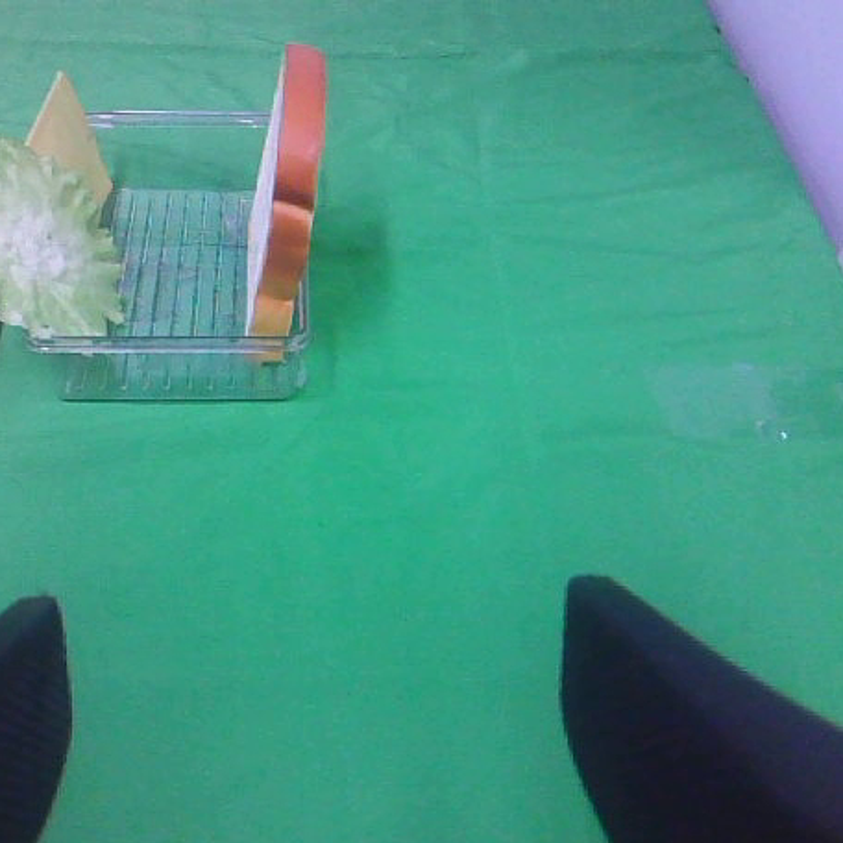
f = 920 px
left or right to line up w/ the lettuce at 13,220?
Left.
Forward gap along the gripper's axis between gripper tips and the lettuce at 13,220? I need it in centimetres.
34.9 centimetres.
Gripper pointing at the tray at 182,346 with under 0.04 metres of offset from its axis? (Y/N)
N.
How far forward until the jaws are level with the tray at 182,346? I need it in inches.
12.5 inches.
